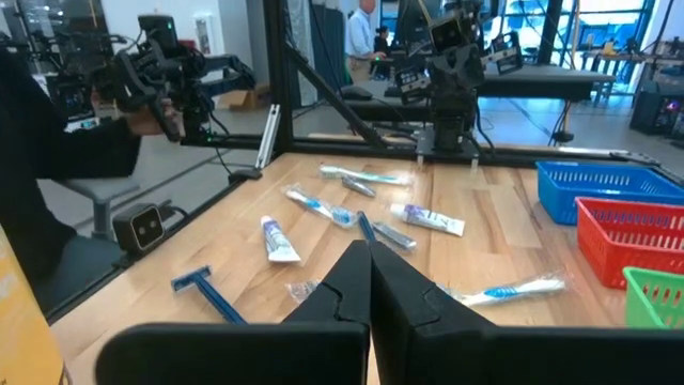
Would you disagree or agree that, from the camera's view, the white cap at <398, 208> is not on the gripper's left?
agree
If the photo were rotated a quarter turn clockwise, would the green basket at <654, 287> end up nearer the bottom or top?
bottom
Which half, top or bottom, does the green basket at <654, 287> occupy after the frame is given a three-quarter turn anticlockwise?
bottom
